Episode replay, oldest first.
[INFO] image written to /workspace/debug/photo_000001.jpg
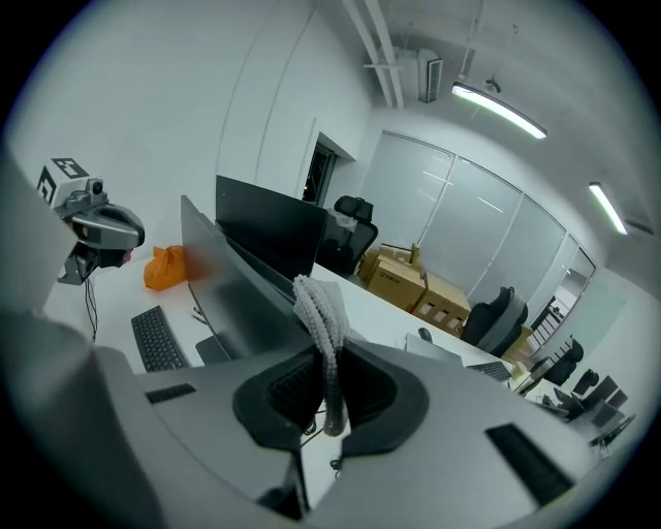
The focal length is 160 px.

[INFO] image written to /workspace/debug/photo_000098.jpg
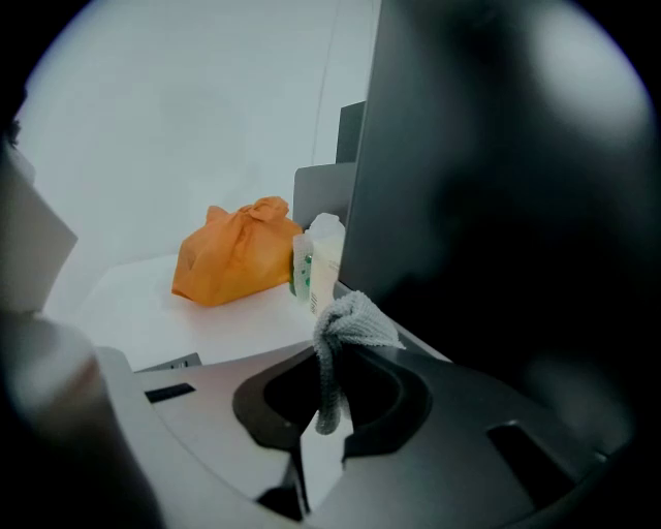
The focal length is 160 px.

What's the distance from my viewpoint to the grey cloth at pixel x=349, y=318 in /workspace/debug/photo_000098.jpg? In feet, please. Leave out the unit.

0.3

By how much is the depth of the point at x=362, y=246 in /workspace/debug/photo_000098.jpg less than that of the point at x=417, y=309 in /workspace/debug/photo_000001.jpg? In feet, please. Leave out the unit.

5.9

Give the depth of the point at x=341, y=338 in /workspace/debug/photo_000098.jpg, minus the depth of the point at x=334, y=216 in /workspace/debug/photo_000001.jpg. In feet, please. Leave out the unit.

-4.2

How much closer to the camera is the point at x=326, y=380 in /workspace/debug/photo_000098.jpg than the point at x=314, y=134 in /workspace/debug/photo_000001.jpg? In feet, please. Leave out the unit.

3.9

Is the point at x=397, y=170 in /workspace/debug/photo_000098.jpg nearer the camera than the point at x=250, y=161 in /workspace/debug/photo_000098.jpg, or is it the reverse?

point at x=397, y=170 in /workspace/debug/photo_000098.jpg

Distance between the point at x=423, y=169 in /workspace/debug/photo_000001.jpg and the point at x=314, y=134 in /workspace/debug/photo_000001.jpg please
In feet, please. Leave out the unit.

5.4

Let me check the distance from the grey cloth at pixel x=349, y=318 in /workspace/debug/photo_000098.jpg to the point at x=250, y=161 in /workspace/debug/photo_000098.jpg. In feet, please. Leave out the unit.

2.2

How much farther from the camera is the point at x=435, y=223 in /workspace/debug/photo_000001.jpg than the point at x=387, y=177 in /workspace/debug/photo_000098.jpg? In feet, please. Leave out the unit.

6.6

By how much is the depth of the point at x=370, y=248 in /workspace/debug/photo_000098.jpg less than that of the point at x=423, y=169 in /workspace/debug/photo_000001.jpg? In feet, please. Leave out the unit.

6.0

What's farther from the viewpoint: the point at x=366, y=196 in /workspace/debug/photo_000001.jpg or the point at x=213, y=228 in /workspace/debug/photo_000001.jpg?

point at x=366, y=196 in /workspace/debug/photo_000001.jpg

